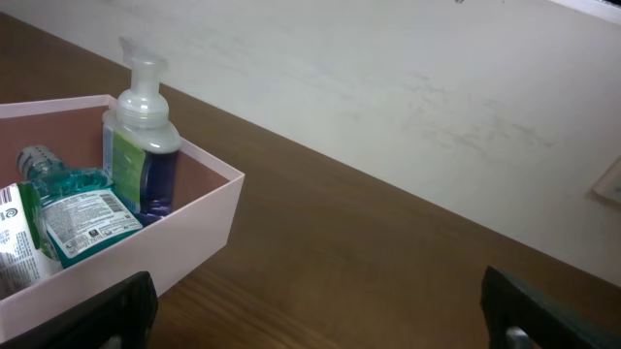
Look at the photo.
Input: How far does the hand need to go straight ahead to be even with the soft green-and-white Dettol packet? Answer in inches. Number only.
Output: 3.5
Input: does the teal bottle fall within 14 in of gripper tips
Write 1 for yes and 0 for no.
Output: 1
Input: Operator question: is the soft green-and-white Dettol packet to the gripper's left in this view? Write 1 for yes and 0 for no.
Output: 1
